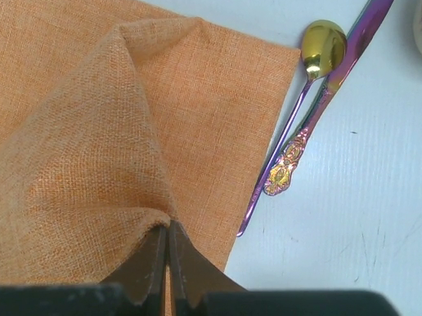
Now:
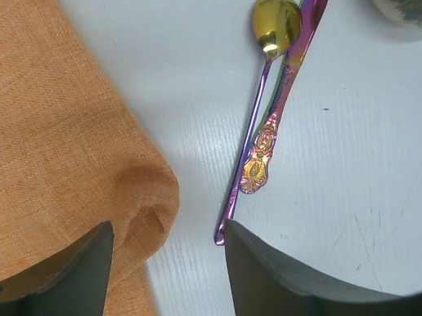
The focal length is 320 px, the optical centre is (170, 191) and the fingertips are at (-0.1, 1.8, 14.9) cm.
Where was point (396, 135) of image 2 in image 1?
[414, 167]
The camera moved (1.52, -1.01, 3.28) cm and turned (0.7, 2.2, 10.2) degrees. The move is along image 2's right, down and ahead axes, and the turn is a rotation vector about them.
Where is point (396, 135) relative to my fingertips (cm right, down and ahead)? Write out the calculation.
Same point in image 1: (414, 167)
Lens distortion: small, but the shift is too small to rely on once the turn is undone
Depth: about 26.2 cm
Right of the camera: about 18.7 cm
Down from the camera: about -4.6 cm
From the fingertips = (right, down, depth) - fingertips = (18.7, -4.6, 26.2) - (-0.1, 1.8, 14.9) = (18.8, -6.4, 11.3) cm
Between the fingers? no
